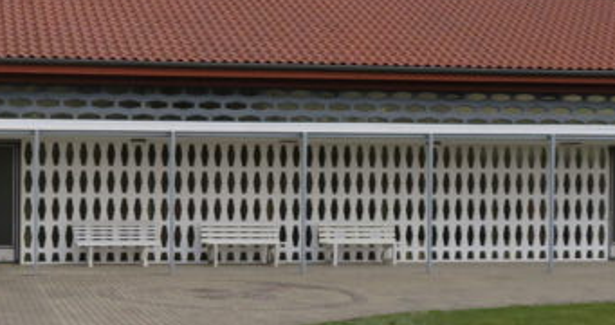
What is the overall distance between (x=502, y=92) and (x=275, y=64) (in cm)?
440

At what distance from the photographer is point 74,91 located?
19.2 m

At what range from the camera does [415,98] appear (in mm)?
20880

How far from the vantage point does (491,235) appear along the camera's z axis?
2154 centimetres

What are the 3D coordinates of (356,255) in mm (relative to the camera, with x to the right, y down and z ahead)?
(857, 1661, 20917)

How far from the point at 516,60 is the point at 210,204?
20.3 ft

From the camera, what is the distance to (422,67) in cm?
2034

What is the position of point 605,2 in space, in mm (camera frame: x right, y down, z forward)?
(6482, -3507, 25892)

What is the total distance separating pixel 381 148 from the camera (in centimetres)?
2095

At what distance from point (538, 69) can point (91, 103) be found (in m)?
7.98

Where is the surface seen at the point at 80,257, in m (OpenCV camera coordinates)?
(-3.88, 1.62, 19.48)

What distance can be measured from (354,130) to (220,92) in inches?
104

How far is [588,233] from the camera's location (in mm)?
22127

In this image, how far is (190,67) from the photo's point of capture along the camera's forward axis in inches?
768

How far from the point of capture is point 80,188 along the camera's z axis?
19461 mm

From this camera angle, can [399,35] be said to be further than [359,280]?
Yes

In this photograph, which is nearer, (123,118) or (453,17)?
(123,118)

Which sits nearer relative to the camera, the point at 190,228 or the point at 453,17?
the point at 190,228

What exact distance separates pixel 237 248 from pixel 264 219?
0.70m

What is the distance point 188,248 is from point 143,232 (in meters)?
1.06

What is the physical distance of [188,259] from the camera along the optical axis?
791 inches
